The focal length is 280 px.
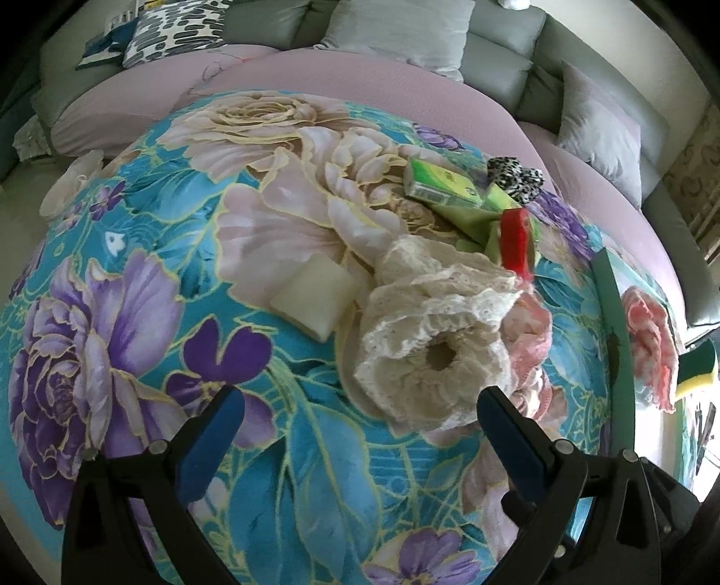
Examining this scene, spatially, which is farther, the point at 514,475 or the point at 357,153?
the point at 357,153

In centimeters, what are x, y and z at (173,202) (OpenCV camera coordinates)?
(-14.1, -8.1, 16.4)

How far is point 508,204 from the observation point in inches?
8.48

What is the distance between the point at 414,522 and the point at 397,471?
0.109ft

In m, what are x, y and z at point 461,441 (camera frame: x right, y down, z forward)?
(0.060, 0.077, 0.142)

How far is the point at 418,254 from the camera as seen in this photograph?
0.16 m

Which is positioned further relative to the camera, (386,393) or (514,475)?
(386,393)

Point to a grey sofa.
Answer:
[495, 50]

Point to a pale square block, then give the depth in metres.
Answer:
(317, 292), 0.150 metres

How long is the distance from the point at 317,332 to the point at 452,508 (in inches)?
5.00

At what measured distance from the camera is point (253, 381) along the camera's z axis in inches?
5.20

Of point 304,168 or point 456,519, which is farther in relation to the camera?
point 304,168

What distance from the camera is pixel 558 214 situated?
28.9cm

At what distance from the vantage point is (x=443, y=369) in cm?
14.7

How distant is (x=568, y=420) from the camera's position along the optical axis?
156mm

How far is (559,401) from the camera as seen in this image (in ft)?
0.53

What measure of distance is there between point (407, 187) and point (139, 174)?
25.0 cm

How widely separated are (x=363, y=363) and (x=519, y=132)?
2.175ft

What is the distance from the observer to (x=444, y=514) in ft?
0.39
